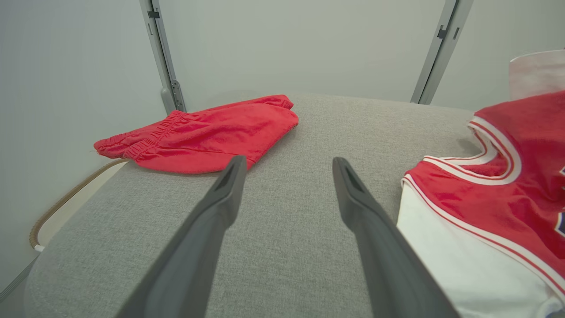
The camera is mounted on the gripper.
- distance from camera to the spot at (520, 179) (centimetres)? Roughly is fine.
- 22 centimetres
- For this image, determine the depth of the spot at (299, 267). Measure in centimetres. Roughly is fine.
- 19 centimetres
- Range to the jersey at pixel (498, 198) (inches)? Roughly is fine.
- 8 inches
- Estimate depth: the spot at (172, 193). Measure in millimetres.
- 243 millimetres
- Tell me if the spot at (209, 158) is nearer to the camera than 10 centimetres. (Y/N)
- N
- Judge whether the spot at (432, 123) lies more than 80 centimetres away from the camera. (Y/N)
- N
